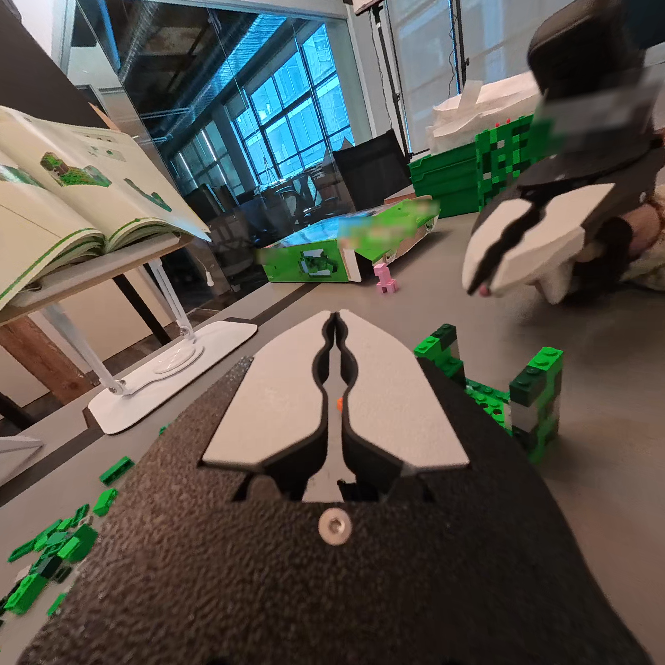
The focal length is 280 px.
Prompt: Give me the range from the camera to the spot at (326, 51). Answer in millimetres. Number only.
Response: 3780

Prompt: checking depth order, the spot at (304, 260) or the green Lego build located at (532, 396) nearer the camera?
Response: green Lego build located at (532, 396)

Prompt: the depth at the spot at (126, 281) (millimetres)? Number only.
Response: 1296

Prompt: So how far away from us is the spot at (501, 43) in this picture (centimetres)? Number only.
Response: 295.4

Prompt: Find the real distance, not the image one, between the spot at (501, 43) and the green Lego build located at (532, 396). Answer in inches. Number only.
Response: 177.9

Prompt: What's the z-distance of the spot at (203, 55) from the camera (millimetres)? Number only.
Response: 3856

